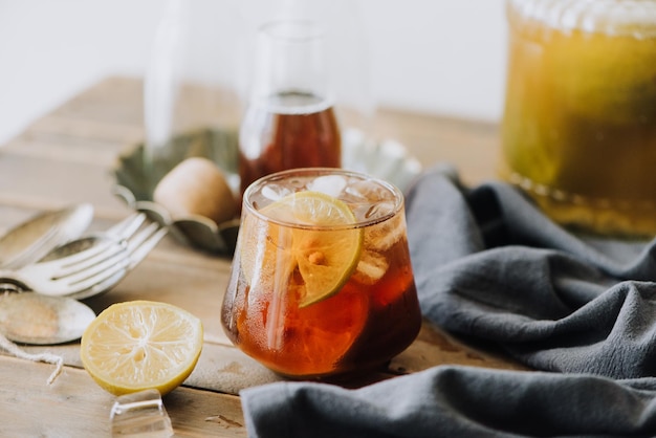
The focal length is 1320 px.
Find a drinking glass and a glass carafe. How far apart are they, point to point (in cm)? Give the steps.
Drinking glass: at (322, 275), depth ≈ 59.9 cm
Glass carafe: at (289, 103), depth ≈ 75.0 cm
Gap in the image plane ≈ 9.3 cm
Depth gap = 75.0 − 59.9 = 15.1 cm
Distance = √(gap in the image plane² + depth gap²) = √(9.3² + 15.1²) = 17.7 cm
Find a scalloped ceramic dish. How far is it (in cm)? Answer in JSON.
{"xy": [226, 160], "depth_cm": 83.3}
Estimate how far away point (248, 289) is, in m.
0.617
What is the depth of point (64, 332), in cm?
65.5
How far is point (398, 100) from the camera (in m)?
1.066
